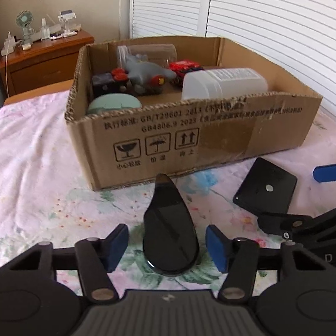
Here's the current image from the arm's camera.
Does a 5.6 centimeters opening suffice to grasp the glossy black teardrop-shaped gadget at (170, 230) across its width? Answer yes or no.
Yes.
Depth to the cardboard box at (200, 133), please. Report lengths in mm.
Approximately 179 millimeters.
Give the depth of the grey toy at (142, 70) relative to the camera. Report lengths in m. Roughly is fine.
It's about 0.25 meters away.
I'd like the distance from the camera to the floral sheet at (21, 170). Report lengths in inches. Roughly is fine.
8 inches, roughly.
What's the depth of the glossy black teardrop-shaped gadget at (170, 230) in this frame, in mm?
153 millimeters or so.
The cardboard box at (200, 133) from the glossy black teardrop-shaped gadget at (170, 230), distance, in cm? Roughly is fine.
My estimate is 8 centimeters.
